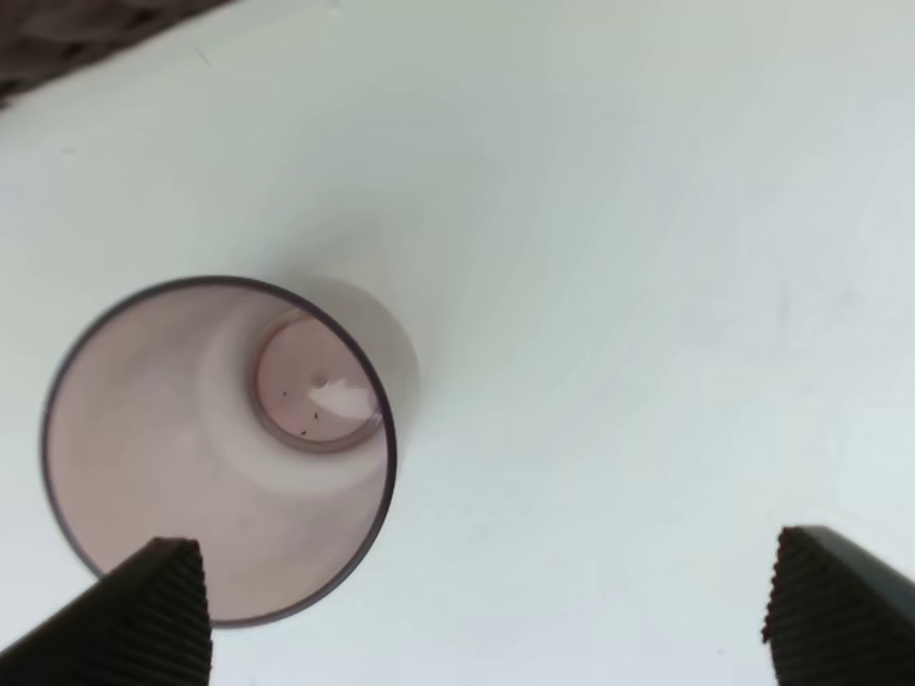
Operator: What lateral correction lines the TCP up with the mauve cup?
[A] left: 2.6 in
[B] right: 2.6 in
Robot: [A]
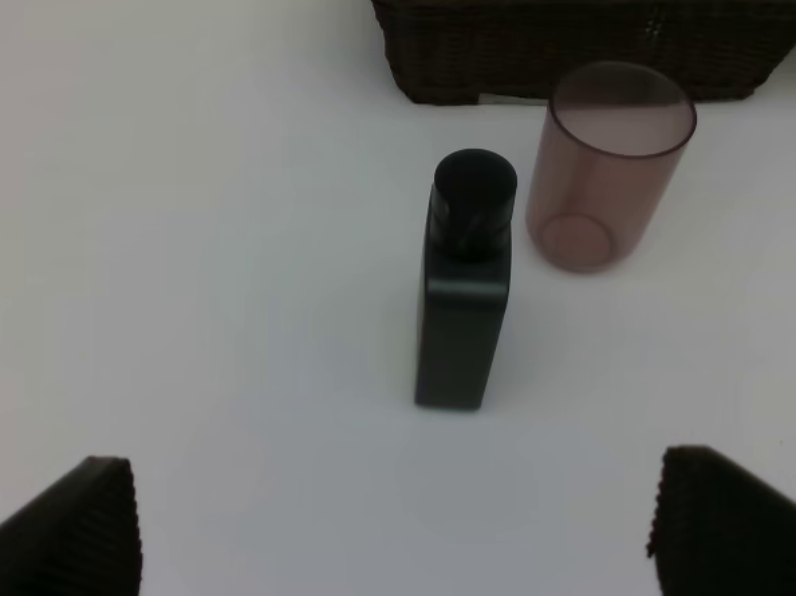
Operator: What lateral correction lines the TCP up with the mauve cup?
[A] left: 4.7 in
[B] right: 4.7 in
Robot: [B]
